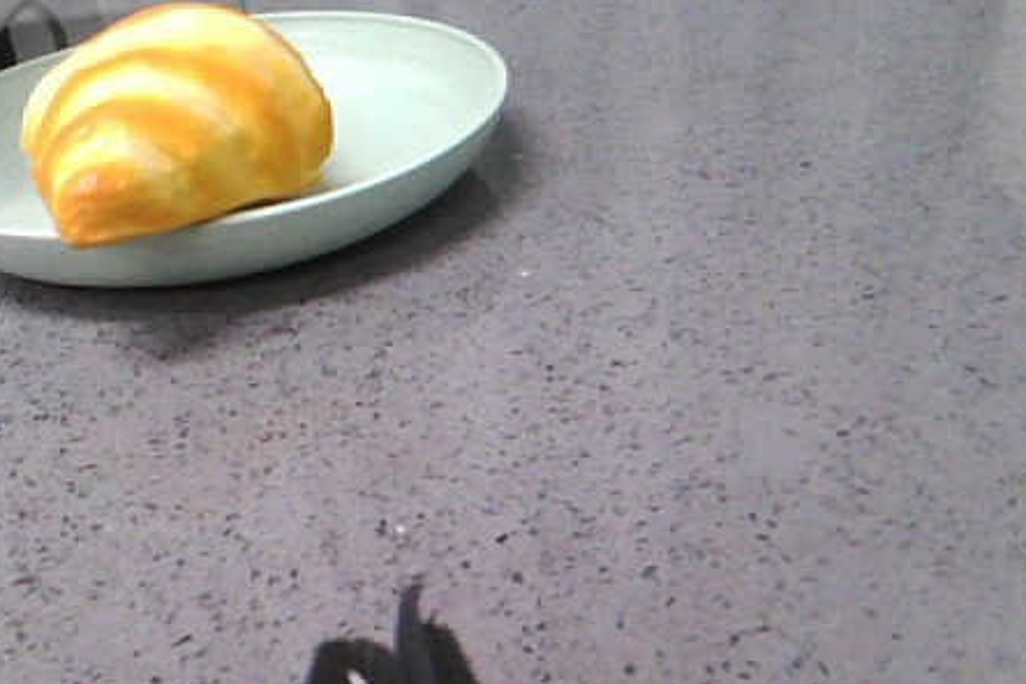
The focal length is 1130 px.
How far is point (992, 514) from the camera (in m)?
0.207
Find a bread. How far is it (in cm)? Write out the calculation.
Position in the image: (181, 116)
Opposite edges: (30, 157), (310, 76)
Size in the image = √((310 − 30)² + (157 − 76)²) = 291 px
Actual size ≈ 7.6 cm
Depth = focal length × actual size / size in the image = 1130 × 7.6 / 291 = 29.5 cm
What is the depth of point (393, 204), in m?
0.305
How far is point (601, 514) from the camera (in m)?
0.219
